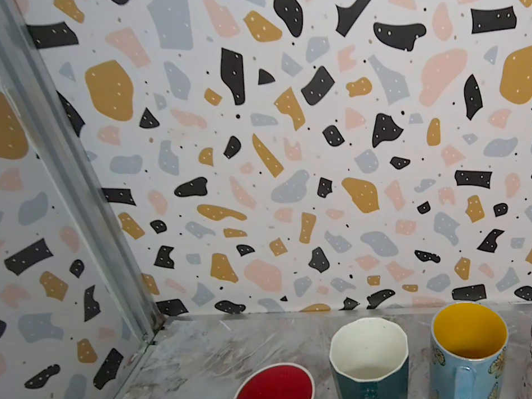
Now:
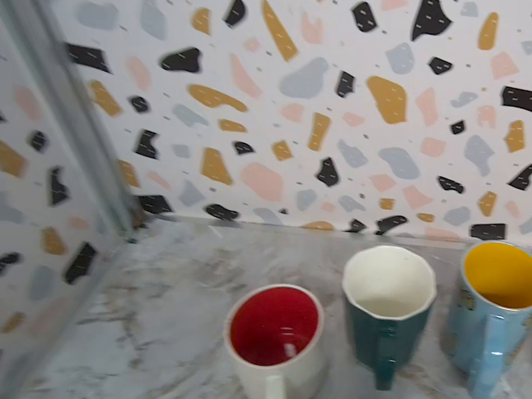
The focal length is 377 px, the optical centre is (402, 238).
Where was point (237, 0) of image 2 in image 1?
[233, 138]
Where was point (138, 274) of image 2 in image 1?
[158, 371]
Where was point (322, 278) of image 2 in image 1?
[320, 355]
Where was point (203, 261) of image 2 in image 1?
[214, 353]
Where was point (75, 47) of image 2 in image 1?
[108, 190]
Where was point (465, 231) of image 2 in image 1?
[448, 296]
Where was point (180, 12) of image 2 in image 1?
[190, 153]
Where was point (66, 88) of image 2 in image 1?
[100, 222]
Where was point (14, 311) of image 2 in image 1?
out of view
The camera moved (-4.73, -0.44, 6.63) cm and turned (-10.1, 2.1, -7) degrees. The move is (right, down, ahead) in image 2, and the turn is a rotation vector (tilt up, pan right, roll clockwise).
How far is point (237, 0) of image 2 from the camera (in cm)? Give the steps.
Match in image 1: (233, 138)
Lens distortion: small, but non-square pixels can throw off triangulation
Depth by eye ≈ 38.5 cm
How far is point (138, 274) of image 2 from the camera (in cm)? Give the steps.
Match in image 1: (158, 371)
Lens distortion: small, but non-square pixels can throw off triangulation
Depth by eye ≈ 46.1 cm
